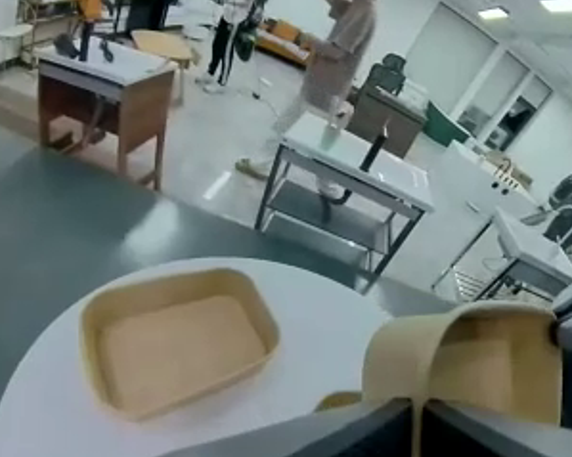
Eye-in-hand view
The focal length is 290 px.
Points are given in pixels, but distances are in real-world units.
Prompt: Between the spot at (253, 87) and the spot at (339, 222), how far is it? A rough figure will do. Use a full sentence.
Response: A string stretched from the spot at (339, 222) to the spot at (253, 87) would measure 315 centimetres.

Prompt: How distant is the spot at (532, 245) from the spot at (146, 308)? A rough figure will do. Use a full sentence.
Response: The spot at (532, 245) lies at a distance from the spot at (146, 308) of about 172 centimetres.

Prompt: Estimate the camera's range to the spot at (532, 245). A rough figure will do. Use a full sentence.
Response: The distance between the lens and the spot at (532, 245) is 119 centimetres.

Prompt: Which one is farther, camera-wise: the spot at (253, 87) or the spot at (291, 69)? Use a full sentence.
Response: Comparing the spot at (291, 69) and the spot at (253, 87), the more distant object is the spot at (291, 69).

